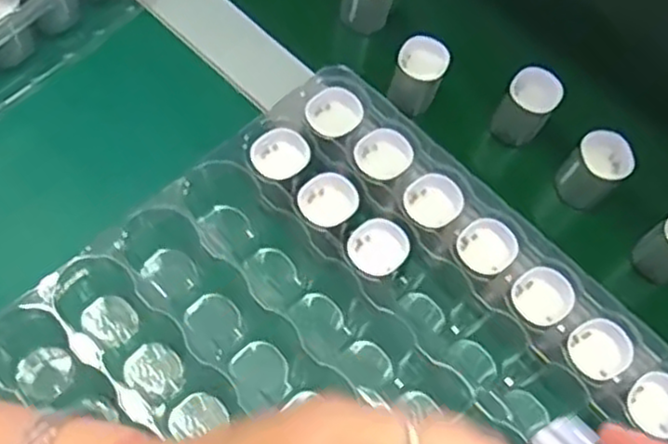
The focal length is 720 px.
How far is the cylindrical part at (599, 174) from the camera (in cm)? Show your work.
Opposite edges: (558, 198), (626, 139)
True size ≈ 5.1 cm
Size in pixels = √((626 − 558)² + (198 − 139)²) = 90 px
Distance from the camera = focal length × true size ÷ size in pixels = 720 × 5.1 ÷ 90 = 40.8 cm
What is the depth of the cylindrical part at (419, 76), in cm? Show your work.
Opposite edges: (436, 39), (400, 111)
True size ≈ 4.8 cm
Size in pixels = √((436 − 400)² + (111 − 39)²) = 80 px
Distance from the camera = focal length × true size ÷ size in pixels = 720 × 4.8 ÷ 80 = 43.2 cm
